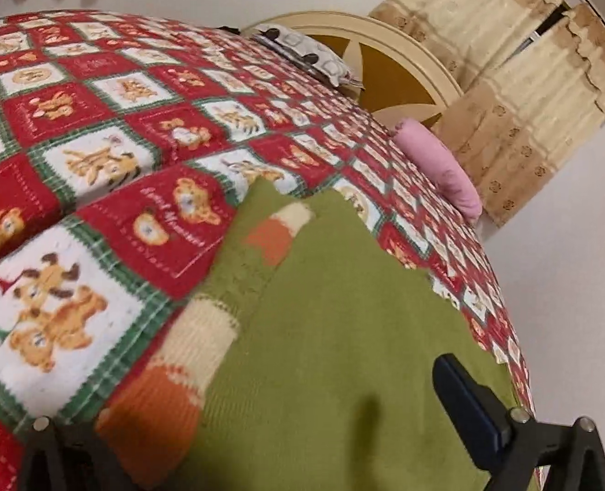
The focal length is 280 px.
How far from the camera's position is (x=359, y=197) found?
0.34 meters

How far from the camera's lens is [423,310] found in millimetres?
238

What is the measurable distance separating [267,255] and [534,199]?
2017 millimetres

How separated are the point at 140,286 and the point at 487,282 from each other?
0.78 m

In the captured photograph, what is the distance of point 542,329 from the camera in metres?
1.19

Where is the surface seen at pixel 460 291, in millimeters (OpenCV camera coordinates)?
(263, 71, 408)

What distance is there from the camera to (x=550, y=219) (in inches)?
54.36

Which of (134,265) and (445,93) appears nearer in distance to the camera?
(134,265)

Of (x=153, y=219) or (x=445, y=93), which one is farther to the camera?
(x=445, y=93)

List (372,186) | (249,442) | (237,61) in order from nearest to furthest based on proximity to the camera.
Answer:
(249,442) → (372,186) → (237,61)

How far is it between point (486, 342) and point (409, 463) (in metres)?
0.35

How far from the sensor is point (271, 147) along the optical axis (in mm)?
302

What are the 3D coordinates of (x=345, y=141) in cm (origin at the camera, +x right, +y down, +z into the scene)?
(8.8, -21.9, 55.2)

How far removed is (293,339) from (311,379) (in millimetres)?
21

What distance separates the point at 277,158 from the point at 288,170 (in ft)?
0.07

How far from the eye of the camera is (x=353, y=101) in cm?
139.1

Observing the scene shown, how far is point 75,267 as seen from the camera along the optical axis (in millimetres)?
97

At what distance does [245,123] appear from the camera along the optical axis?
30.8 cm

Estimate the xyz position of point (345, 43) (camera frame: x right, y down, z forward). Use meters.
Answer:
(0.235, -1.197, 1.315)

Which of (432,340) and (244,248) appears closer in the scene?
(244,248)

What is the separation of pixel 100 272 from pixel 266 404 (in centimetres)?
9.6

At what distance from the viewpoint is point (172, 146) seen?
20.4 cm

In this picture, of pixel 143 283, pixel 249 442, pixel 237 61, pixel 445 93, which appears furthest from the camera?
pixel 445 93
